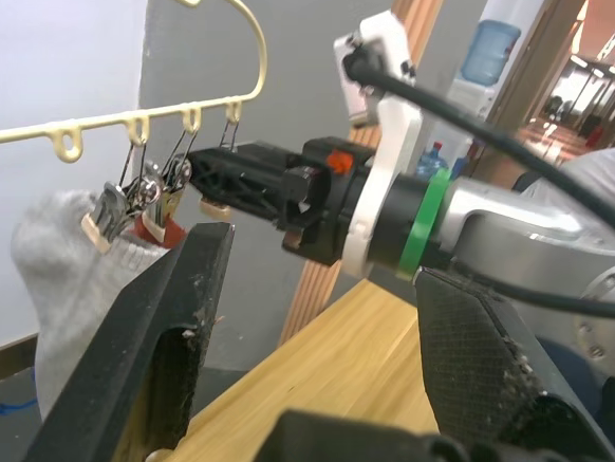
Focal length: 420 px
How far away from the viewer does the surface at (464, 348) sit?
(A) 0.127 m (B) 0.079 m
(B) 0.079 m
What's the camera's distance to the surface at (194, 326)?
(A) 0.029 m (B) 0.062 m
(B) 0.062 m
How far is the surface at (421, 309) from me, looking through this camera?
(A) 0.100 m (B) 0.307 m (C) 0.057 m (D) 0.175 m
(A) 0.100 m
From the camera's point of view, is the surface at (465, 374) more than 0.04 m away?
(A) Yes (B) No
(A) Yes
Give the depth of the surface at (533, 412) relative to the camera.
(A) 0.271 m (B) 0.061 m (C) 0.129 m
(B) 0.061 m
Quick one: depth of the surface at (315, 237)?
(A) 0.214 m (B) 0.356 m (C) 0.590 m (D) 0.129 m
(A) 0.214 m
